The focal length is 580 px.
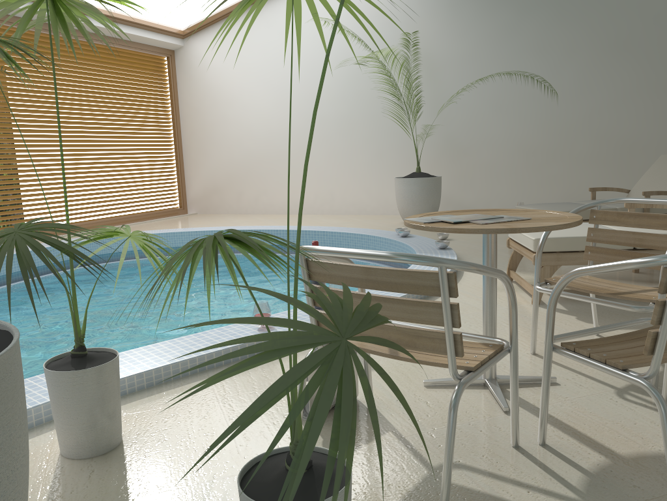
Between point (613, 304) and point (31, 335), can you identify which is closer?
point (613, 304)

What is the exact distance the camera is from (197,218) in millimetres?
10075

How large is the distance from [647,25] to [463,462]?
297 inches

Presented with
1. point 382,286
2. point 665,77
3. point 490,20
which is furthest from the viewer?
point 490,20

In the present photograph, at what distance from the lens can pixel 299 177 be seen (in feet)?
32.6

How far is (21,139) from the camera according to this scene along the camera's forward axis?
8119 mm

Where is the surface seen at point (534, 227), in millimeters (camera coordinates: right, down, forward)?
(706, -79, 2029)

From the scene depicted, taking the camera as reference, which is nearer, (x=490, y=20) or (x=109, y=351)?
(x=109, y=351)

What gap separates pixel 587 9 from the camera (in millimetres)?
7706

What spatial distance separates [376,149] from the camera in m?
9.27

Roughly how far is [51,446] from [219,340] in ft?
3.32

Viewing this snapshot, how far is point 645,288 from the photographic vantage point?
2.56m

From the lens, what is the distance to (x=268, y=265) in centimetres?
155

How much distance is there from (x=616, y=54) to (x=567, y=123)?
104 centimetres

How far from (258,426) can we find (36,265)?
17.9ft

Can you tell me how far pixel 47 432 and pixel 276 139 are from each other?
27.0 feet

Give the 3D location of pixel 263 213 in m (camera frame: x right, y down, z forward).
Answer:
(-1.26, -0.66, 10.36)

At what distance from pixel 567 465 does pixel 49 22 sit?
235 cm

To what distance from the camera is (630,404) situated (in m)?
2.23

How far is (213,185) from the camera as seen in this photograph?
35.2 ft

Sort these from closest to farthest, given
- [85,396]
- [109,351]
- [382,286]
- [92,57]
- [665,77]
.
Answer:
[382,286], [85,396], [109,351], [665,77], [92,57]

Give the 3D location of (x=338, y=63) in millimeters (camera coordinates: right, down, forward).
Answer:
(79, -3004, 9299)

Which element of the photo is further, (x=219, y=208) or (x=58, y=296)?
(x=219, y=208)
